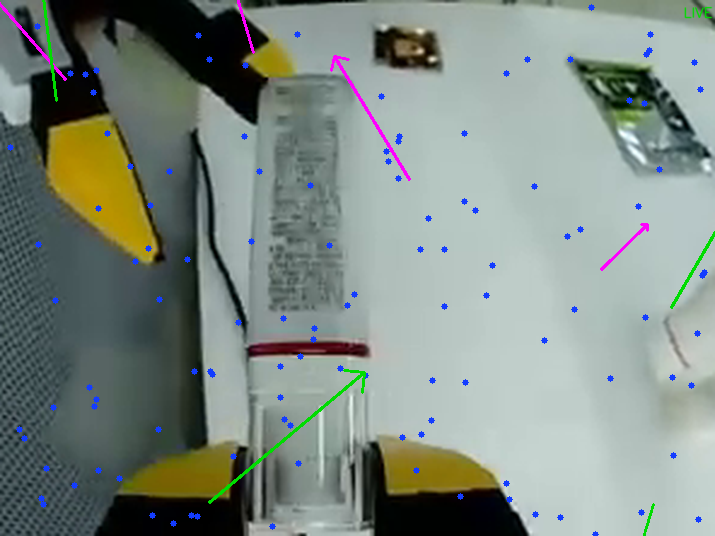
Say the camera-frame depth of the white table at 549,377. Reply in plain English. It's roughly 30.3 centimeters from the lens.
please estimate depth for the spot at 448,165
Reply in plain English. 37.8 centimeters, roughly.
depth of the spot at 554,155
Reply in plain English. It's about 39.6 centimeters away.
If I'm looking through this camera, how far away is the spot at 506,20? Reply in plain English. That's 49.0 centimeters.
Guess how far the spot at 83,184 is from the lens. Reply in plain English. Looks like 13.1 centimeters.
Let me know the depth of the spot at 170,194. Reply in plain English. I'd estimate 33.2 centimeters.
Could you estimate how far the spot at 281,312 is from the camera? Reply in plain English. About 11.5 centimeters.
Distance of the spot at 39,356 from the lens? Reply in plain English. It's 21.1 centimeters away.
